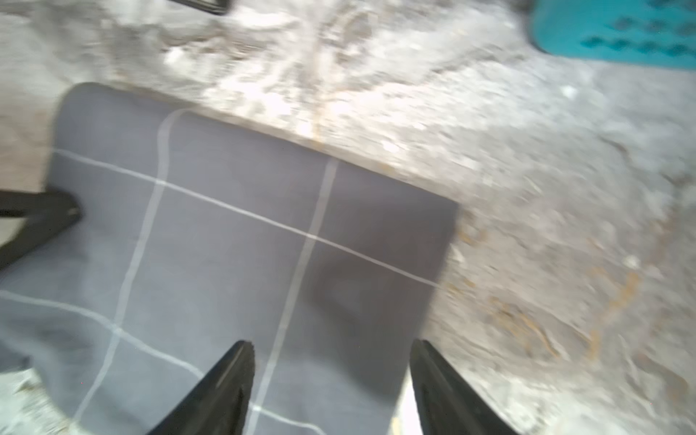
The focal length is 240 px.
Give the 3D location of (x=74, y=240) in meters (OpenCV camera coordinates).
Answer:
(-0.160, 0.014, 0.147)

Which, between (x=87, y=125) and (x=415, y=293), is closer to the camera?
(x=415, y=293)

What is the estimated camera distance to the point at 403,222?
0.135 m

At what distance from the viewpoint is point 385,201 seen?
13.6 cm

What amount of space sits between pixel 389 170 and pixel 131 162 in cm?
15.8

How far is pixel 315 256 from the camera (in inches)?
5.45

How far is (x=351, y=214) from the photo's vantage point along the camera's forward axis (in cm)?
13.8

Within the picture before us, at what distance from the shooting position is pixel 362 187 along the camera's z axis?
0.451ft

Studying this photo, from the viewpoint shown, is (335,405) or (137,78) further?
(137,78)

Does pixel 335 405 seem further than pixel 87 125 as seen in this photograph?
No

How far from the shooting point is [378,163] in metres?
0.144

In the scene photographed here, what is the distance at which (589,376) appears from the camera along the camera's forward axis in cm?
12.3

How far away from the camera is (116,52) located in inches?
6.96

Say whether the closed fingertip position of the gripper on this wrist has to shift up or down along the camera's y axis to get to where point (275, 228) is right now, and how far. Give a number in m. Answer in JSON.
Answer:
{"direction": "up", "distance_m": 0.044}

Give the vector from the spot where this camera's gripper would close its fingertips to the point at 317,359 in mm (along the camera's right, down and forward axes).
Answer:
(-13, 25, 43)

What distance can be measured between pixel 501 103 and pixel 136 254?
223 mm

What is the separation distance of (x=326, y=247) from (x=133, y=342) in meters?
0.123

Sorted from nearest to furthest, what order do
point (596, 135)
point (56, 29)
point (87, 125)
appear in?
1. point (596, 135)
2. point (87, 125)
3. point (56, 29)

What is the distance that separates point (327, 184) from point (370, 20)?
0.324 feet

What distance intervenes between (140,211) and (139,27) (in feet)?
0.429

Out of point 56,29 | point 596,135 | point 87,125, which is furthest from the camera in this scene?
point 56,29

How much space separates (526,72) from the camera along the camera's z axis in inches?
5.29

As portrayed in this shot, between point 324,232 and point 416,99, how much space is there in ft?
0.295

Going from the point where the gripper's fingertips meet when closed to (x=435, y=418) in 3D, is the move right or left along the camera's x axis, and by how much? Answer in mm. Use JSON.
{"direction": "right", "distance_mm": 31}

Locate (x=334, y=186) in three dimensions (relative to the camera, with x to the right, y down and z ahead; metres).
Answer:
(-0.002, -0.015, 0.139)

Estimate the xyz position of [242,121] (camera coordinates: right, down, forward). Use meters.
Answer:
(-0.062, -0.057, 0.158)

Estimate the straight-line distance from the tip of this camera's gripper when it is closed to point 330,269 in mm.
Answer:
48
